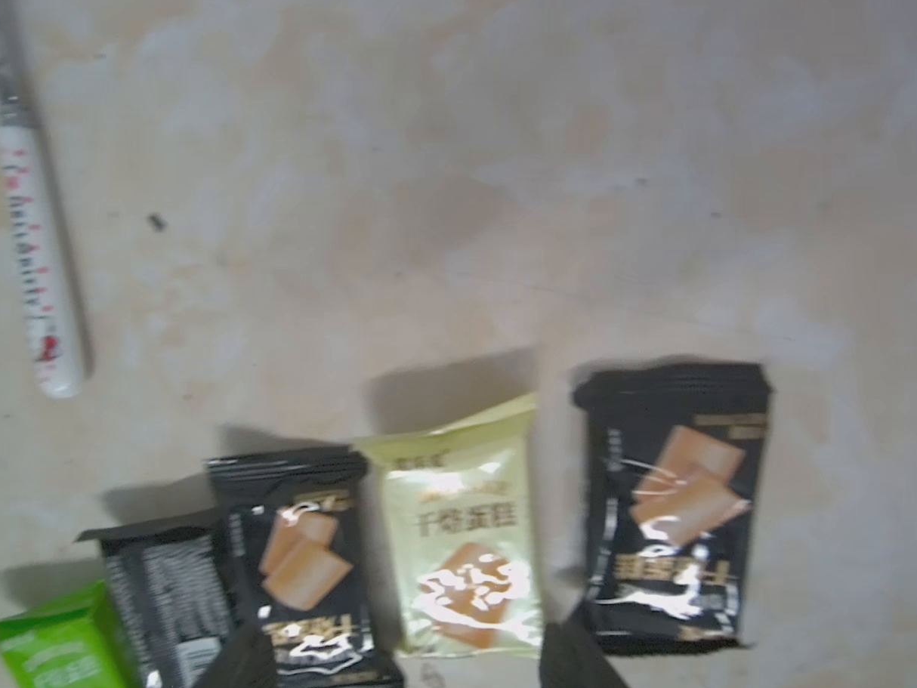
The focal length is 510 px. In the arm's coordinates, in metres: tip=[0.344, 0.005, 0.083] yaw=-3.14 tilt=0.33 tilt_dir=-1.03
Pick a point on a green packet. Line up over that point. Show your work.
Green packet: pixel (60, 645)
Where the gripper would land: (448, 478)
Error right in the picture ≈ -0.141 m
Error up in the picture ≈ -0.072 m
Picture right, in the arm's axes = (cos(yaw), sin(yaw)) = (cos(-3.14), sin(-3.14)) = (-1.000, -0.002)
Picture up, in the arm's axes = (-sin(yaw), cos(yaw)) = (0.002, -1.000)
Move = error right * picture right + error up * picture up = -0.141 * (-1.000, -0.002) + (-0.072) * (0.002, -1.000) = (0.141, 0.072) m
Target = tip + move = (0.344, 0.005) + (0.141, 0.072) = (0.485, 0.077) m
Distance to move = sqrt(0.141^2 + 0.072^2) = 0.158 m
Lined up before moving (within 0.02 m)? 0.158 >= 0.02, so no
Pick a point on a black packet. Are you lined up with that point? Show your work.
Black packet: pixel (674, 418)
Where the gripper would land: (448, 478)
Error right in the picture ≈ 0.062 m
Error up in the picture ≈ 0.021 m
Picture right, in the arm's axes = (cos(yaw), sin(yaw)) = (cos(-3.14), sin(-3.14)) = (-1.000, -0.002)
Picture up, in the arm's axes = (-sin(yaw), cos(yaw)) = (0.002, -1.000)
Move = error right * picture right + error up * picture up = 0.062 * (-1.000, -0.002) + 0.021 * (0.002, -1.000) = (-0.062, -0.021) m
Target = tip + move = (0.344, 0.005) + (-0.062, -0.021) = (0.282, -0.016) m
Distance to move = sqrt((-0.062)^2 + (-0.021)^2) = 0.065 m
Lined up (within 0.02 m)? 0.065 >= 0.02, so no
